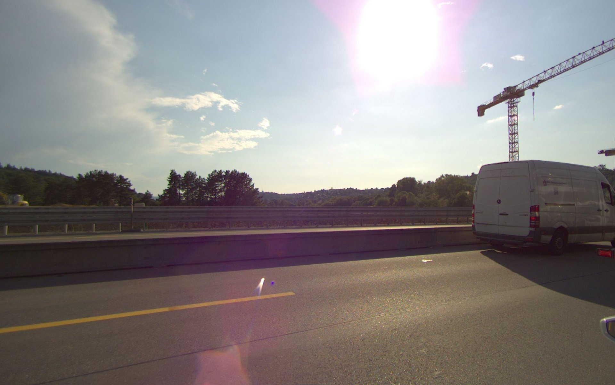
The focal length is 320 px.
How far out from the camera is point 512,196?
840cm

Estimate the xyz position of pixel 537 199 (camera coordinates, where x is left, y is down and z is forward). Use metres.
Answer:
(-6.19, 0.13, 8.56)

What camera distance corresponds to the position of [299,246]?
8.12 m

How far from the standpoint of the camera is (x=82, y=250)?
244 inches

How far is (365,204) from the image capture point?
19.7 metres

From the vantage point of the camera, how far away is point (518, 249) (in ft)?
30.2

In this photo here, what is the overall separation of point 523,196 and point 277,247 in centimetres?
658

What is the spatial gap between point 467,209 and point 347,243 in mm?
3858

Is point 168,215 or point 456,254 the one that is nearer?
point 456,254

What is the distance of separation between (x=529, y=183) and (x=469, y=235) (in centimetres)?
204

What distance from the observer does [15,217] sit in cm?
1293

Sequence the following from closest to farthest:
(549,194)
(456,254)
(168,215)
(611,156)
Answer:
(611,156) < (456,254) < (549,194) < (168,215)

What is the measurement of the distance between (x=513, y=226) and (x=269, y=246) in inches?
253

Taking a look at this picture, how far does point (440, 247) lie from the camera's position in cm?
928

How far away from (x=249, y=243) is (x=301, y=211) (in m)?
10.4

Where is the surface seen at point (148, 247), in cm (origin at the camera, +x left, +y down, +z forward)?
(340, 107, 663)

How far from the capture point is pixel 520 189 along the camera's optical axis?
8.37 metres

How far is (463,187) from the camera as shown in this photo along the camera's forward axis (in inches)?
386

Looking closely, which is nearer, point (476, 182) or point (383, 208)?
point (476, 182)

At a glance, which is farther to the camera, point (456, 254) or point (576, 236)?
point (576, 236)

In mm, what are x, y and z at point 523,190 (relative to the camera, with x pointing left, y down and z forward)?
(-5689, -110, 8382)

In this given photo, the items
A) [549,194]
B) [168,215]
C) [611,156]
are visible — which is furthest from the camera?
[168,215]

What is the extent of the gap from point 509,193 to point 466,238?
1.73m
